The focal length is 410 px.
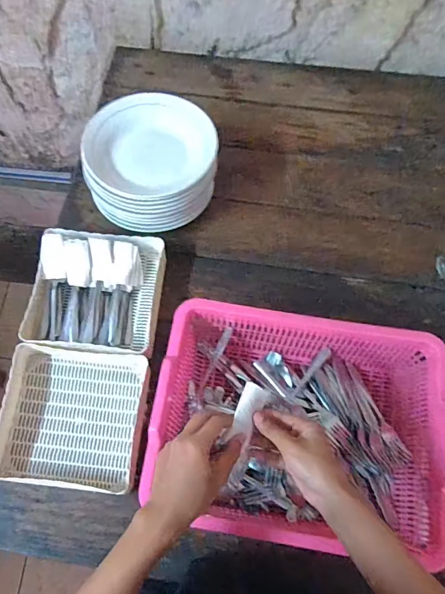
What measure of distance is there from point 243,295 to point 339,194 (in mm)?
293

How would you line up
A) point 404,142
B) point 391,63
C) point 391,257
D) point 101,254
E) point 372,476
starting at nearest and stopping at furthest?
1. point 372,476
2. point 101,254
3. point 391,257
4. point 404,142
5. point 391,63

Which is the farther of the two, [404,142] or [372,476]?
[404,142]

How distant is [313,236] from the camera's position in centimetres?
82.9

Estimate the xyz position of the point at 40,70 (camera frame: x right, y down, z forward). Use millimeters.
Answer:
(-495, -592, 1182)

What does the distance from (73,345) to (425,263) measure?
2.073 ft

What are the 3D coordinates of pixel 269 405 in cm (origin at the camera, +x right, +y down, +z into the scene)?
(7.2, 17.4, 63.1)

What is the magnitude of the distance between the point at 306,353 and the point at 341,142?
0.482m

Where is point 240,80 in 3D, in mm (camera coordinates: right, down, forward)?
(32, -462, 1001)

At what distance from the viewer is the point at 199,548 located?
55.5cm

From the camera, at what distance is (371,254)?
31.91 inches

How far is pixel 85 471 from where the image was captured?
595 millimetres

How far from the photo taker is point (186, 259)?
0.783 meters

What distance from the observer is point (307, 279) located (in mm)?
797

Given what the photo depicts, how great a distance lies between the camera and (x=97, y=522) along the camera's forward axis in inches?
22.24

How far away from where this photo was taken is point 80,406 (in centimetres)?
64.8

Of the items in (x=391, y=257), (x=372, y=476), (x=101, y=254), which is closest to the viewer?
(x=372, y=476)

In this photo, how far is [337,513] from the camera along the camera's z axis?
1.275 ft

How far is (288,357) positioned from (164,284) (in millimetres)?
263

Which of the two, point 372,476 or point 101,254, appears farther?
point 101,254

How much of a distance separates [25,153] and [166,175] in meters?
0.928

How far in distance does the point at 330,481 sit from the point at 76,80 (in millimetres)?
1210

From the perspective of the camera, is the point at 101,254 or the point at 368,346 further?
the point at 101,254
